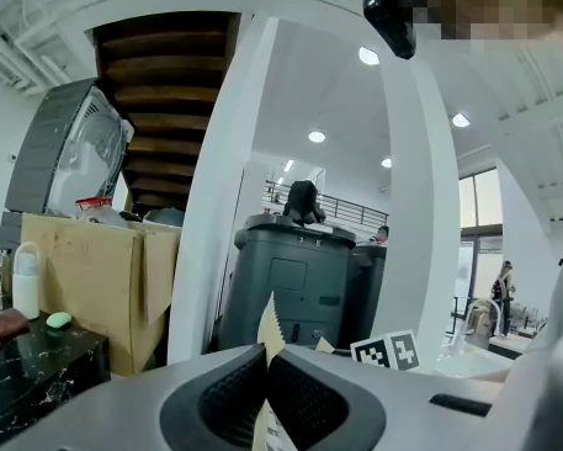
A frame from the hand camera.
range to the spot at (280, 261) (cm): 75.8
closer: the spot at (116, 249) or the spot at (388, 186): spot at (116, 249)
straight-line distance the spot at (402, 287) to the spot at (125, 261) (cm): 94.0
sensor-to-spot at (125, 261) distance (cm): 36.7
distance between the spot at (299, 334) and the spot at (116, 249) (cm): 75.1
